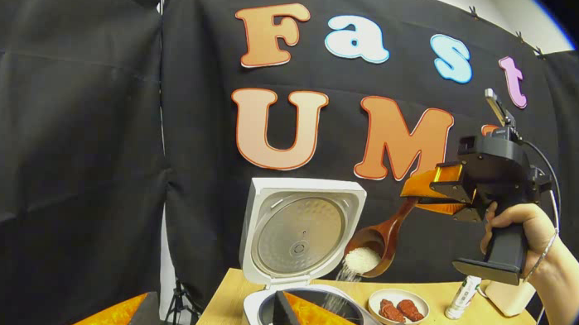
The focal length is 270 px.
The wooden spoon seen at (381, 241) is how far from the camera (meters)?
I'd say 0.345 meters.
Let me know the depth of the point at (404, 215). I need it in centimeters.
Maybe 35.1 centimeters.
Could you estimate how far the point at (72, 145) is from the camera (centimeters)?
It's 47.0 centimeters away.
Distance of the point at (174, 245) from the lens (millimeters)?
Approximately 929 millimeters.
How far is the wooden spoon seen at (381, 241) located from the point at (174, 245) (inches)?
About 34.0 inches, straight-line.
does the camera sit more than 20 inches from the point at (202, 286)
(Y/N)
Y
